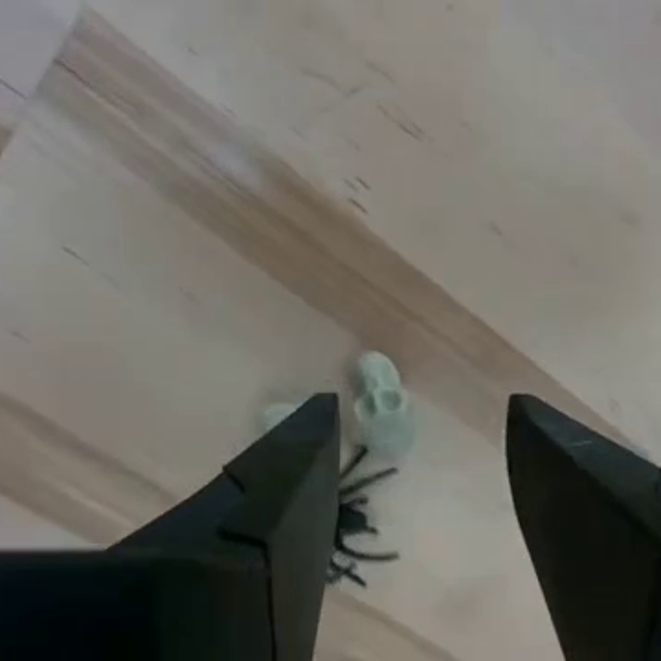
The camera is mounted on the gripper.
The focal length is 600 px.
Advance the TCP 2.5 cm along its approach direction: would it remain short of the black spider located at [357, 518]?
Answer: no
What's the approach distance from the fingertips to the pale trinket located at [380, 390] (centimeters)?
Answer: 1.5 cm
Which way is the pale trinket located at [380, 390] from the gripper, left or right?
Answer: left
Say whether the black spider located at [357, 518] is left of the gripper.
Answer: yes
